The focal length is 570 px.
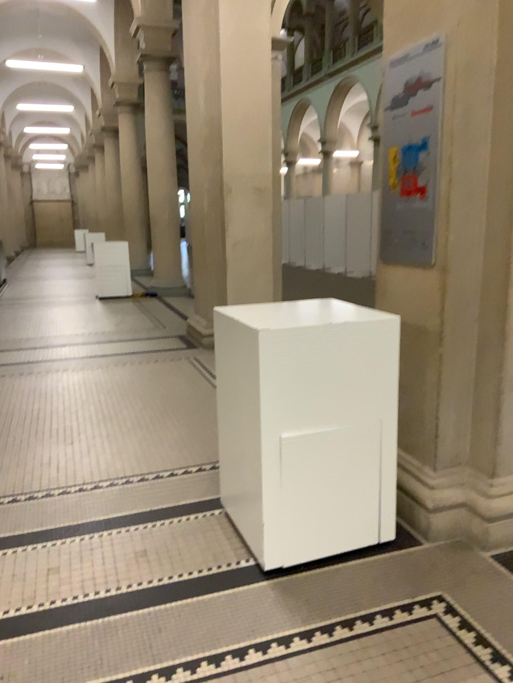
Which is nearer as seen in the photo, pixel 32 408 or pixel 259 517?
pixel 259 517

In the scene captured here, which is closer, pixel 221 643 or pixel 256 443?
pixel 221 643

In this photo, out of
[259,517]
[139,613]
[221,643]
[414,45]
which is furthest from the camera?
[414,45]

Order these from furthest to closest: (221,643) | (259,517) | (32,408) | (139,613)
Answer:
(32,408) > (259,517) > (139,613) > (221,643)

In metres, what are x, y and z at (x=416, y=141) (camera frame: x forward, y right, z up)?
(2.43, 0.68, 0.85)

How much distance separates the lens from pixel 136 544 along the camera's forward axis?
8.13ft

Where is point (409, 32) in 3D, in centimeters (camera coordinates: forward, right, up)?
(244, 65, 132)

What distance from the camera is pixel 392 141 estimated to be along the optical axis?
2562 mm

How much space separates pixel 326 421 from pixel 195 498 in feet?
3.28

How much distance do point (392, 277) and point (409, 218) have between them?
29 cm

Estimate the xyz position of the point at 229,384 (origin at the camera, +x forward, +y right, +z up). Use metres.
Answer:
(2.36, -0.11, -0.19)

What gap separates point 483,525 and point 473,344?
77 centimetres

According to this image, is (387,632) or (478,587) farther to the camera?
(478,587)

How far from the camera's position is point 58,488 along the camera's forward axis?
300 centimetres

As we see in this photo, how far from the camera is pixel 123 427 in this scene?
386cm

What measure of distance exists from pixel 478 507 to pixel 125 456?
6.51 ft

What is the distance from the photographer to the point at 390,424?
231 centimetres

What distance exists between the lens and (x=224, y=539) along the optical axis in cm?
249

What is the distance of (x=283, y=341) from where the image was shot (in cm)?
209

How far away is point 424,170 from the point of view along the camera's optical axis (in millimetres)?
2393

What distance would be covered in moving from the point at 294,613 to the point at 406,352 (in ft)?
4.18

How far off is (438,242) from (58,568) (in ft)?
6.69

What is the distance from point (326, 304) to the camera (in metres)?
2.27
